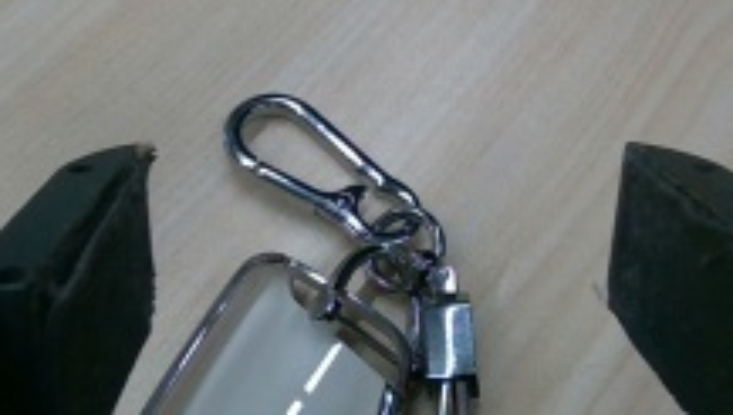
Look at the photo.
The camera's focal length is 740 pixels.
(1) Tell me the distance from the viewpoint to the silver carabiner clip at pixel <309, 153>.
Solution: 6.1 inches
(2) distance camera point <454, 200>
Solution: 6.0 inches
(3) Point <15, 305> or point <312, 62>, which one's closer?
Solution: Point <15, 305>
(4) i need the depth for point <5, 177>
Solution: 6.0 inches
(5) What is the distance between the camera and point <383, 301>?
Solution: 5.7 inches
